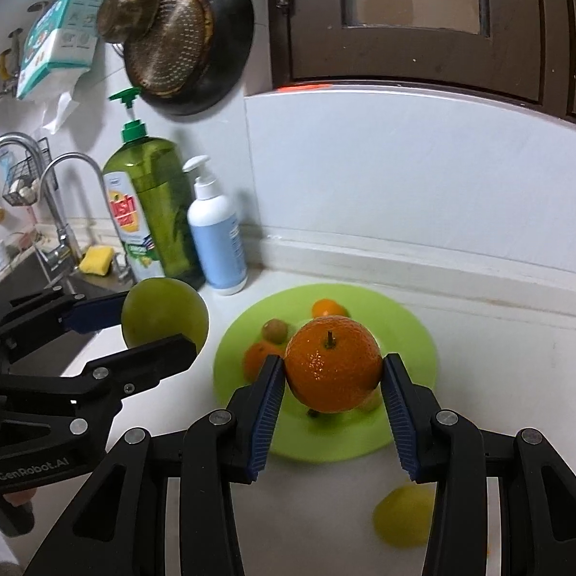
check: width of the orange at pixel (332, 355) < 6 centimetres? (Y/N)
Y
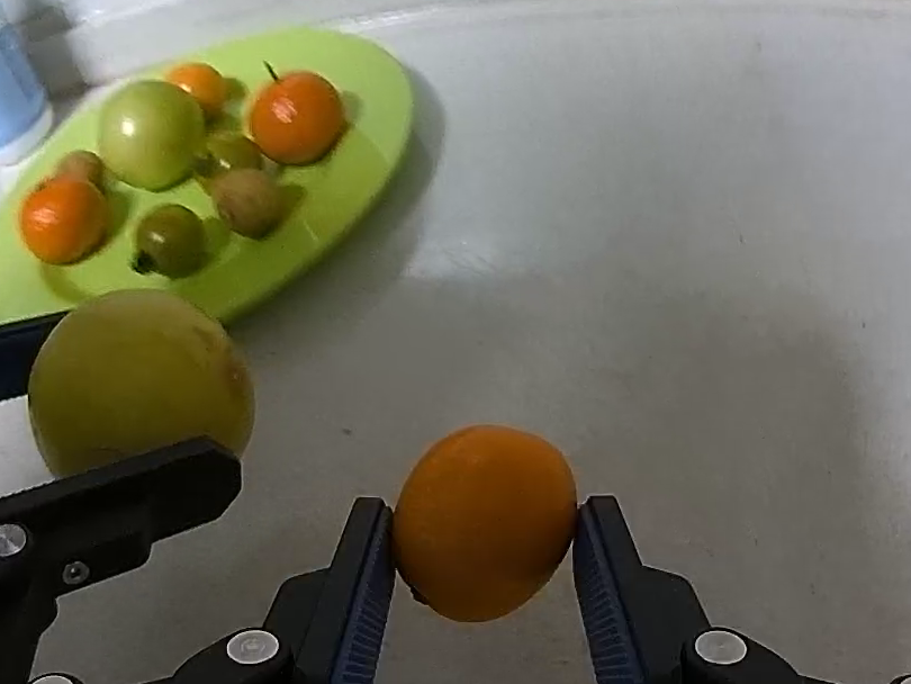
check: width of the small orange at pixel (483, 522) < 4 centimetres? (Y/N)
Y
